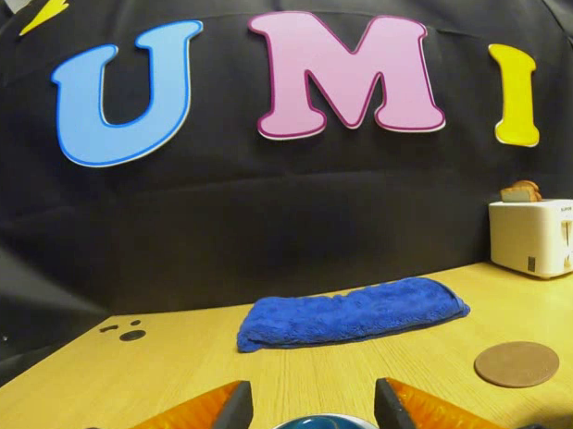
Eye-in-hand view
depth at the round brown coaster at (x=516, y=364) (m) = 0.196
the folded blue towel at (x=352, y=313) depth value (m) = 0.408
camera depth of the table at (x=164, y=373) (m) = 0.322
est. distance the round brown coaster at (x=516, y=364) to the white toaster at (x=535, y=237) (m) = 0.399
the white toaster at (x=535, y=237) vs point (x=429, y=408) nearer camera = point (x=429, y=408)
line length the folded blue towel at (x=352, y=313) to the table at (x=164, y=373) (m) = 0.287
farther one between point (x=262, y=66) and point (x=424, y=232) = point (x=424, y=232)
